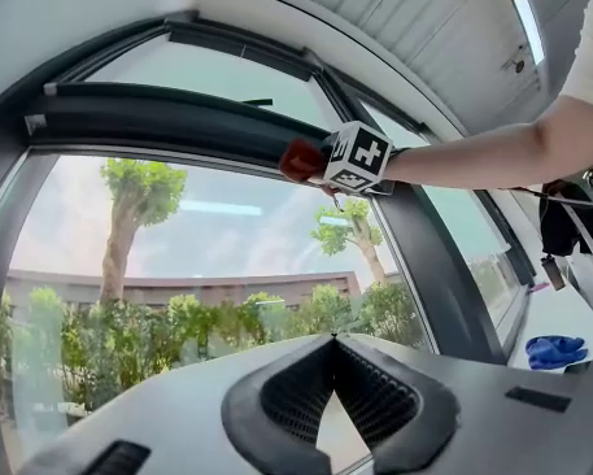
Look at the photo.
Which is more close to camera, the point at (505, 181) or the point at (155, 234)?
the point at (505, 181)
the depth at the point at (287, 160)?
358 millimetres
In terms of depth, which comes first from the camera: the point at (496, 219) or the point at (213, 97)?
the point at (213, 97)
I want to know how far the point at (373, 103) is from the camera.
1554 millimetres
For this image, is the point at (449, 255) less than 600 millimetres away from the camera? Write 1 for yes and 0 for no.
1
